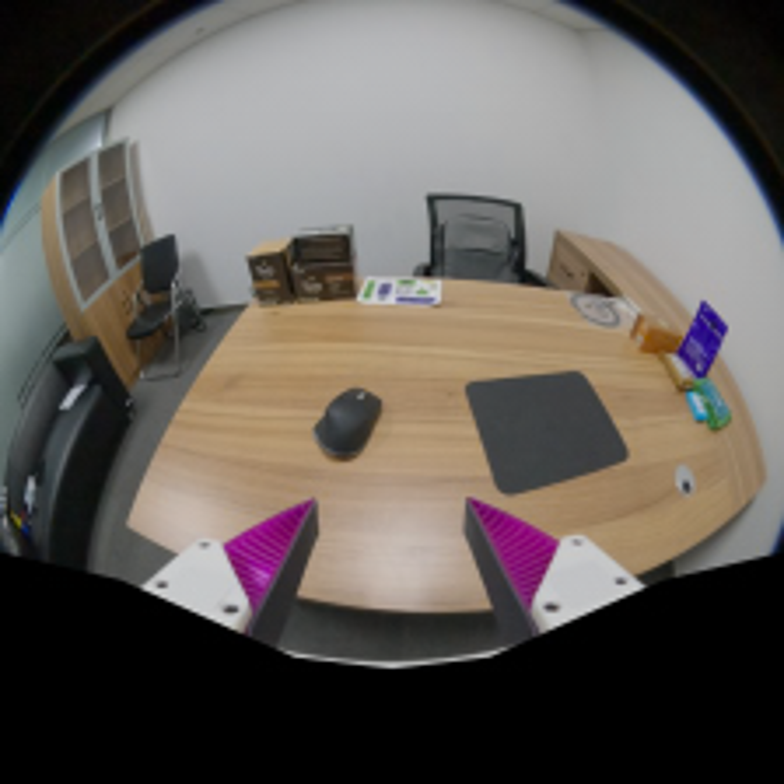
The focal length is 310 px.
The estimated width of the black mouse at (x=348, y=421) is 0.062 m.
